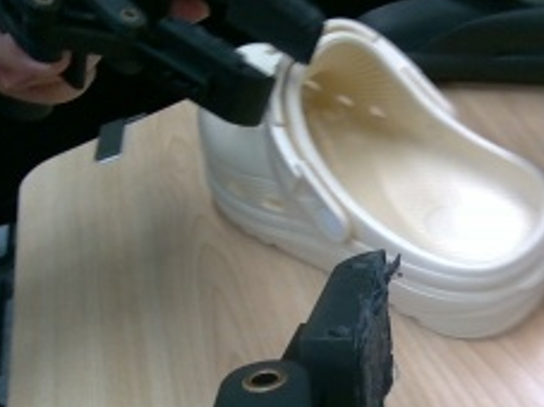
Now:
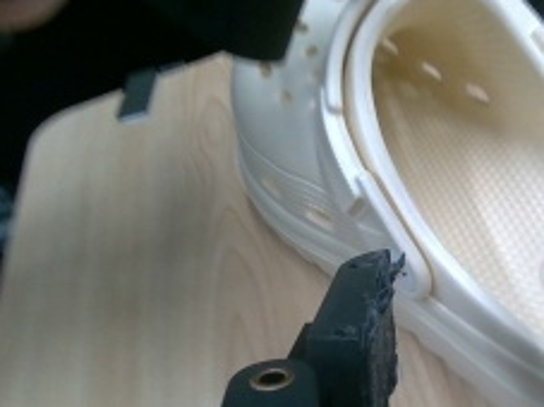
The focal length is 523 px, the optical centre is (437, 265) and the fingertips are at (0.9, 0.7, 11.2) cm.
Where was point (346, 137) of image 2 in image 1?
[287, 140]
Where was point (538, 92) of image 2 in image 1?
[410, 106]
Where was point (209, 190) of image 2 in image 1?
[182, 205]
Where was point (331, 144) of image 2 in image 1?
[278, 145]
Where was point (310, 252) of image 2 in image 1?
[268, 234]
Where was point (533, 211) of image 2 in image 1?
[420, 187]
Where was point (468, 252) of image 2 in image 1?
[379, 211]
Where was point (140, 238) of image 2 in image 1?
[129, 246]
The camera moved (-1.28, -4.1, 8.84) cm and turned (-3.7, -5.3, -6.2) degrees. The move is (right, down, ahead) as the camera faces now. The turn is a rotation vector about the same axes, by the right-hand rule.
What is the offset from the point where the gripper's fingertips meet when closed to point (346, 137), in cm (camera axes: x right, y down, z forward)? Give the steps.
In image 1: (287, 140)
Lens distortion: small
With the camera's turn undone = (287, 140) rotated by (3.7, 5.3, 6.2) degrees = (352, 94)
Disparity in y = 94 - 137 = -43 px
Pixels from centre = 94 - 265 = -171 px
Depth = (focal length * move down - pixels from centre * move ahead) / disparity = (523 * (-4.1) - (-171) * 8.84) / (-43) = (-2144.3 - (-1511.64)) / (-43) = -632.66 / (-43) = 14.7 cm
Right of the camera = (x - centre x) * depth / focal length = (346 - 437) * 14.7 / 523 = -2.6 cm
Down from the camera = (y - centre y) * depth / focal length = (137 - 265) * 14.7 / 523 = -3.6 cm
Offset = (right, down, depth) - fingertips = (-2.6, -3.6, 14.7) - (0.9, 0.7, 11.2) = (-3.5, -4.3, 3.5) cm
Between the fingers? no
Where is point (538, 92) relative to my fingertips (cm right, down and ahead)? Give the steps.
In image 1: (410, 106)
Lens distortion: small
With the camera's turn undone = (410, 106) rotated by (3.7, 5.3, 6.2) degrees = (478, 69)
Disparity in x = 478 - 538 = -60 px
Pixels from centre = 478 - 437 = 41 px
Depth = (focal length * move right - pixels from centre * move ahead) / disparity = (523 * (-1.28) - 41 * 8.84) / (-60) = (-669.44 - 362.44) / (-60) = -1031.88 / (-60) = 17.2 cm
Right of the camera = (x - centre x) * depth / focal length = (538 - 437) * 17.2 / 523 = 3.3 cm
Down from the camera = (y - centre y) * depth / focal length = (92 - 265) * 17.2 / 523 = -5.7 cm
Offset = (right, down, depth) - fingertips = (3.3, -5.7, 17.2) - (0.9, 0.7, 11.2) = (2.4, -6.4, 6.0) cm
Between the fingers? no
